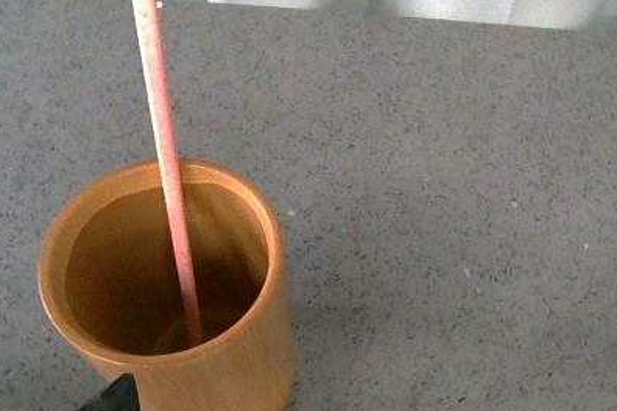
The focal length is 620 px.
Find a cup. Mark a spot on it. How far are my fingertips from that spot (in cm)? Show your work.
Where the fingertips would meet: at (378, 393), depth ≈ 10.0 cm
Cup: at (212, 394), depth ≈ 22.5 cm
Ahead = object depth − fingertip depth = 22.5 − 10.0 = 12.5 cm
Right of the fingertips ≈ -5.0 cm
Down from the fingertips ≈ 2.9 cm
Total distance = √(ahead² + right² + down²) = √(12.5² + (-5.0)² + 2.9²) = 13.8 cm
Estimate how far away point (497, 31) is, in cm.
45.0
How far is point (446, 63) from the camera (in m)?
0.434
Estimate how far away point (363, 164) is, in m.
0.392
